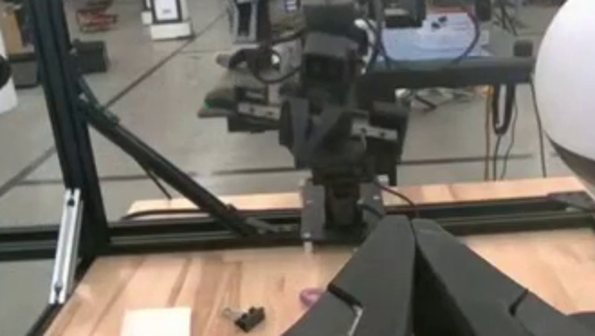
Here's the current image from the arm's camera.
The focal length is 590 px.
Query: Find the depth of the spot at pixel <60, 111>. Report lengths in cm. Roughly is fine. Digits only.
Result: 78
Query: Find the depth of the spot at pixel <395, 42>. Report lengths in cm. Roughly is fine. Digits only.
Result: 138
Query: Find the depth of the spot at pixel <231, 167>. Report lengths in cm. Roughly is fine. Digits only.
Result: 314
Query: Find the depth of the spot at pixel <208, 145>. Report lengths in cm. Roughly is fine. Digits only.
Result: 342
